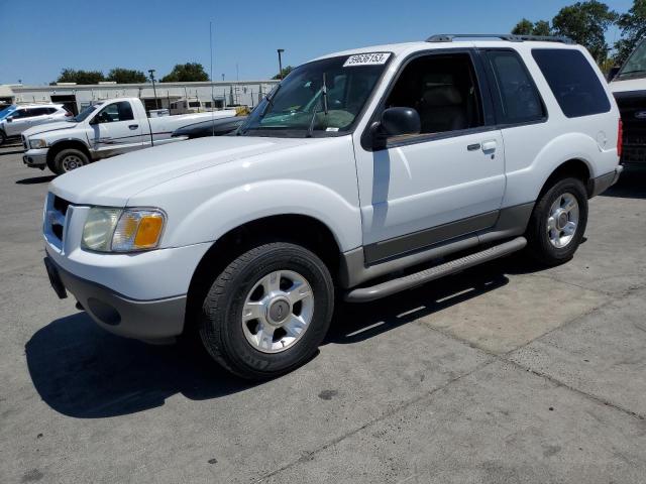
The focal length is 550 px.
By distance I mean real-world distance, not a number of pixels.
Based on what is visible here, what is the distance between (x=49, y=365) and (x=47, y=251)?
87 cm

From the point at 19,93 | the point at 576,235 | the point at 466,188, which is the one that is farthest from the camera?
the point at 19,93

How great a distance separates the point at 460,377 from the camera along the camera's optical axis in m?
3.24

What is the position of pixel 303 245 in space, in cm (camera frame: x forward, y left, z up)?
(346, 12, -2)

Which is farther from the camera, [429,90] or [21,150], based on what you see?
[21,150]

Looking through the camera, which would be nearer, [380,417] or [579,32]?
[380,417]

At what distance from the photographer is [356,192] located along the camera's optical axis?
11.4ft

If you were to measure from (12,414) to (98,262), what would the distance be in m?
1.14

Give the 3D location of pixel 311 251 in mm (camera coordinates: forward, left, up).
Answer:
(3482, 73, -60)

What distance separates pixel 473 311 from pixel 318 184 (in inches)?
67.2

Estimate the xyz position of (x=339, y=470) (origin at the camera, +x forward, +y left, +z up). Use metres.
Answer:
(2.52, -0.08, -1.04)

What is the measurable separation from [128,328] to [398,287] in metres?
1.70

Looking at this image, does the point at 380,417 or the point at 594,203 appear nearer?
the point at 380,417

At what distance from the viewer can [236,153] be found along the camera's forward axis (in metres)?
3.25

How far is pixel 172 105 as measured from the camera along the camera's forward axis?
18.0m

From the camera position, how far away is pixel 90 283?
289 cm

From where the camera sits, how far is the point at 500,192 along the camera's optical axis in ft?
14.0

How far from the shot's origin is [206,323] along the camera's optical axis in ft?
9.92

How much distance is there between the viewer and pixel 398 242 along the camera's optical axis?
376 centimetres

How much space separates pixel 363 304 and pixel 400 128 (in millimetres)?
1703

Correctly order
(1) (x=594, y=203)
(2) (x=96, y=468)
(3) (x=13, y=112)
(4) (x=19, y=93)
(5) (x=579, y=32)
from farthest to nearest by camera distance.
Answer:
(5) (x=579, y=32) > (4) (x=19, y=93) > (3) (x=13, y=112) > (1) (x=594, y=203) > (2) (x=96, y=468)

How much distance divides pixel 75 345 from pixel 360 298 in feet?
7.08

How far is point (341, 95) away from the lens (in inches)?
150
